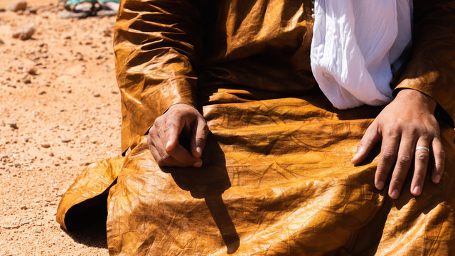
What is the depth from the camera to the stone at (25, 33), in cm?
533.2
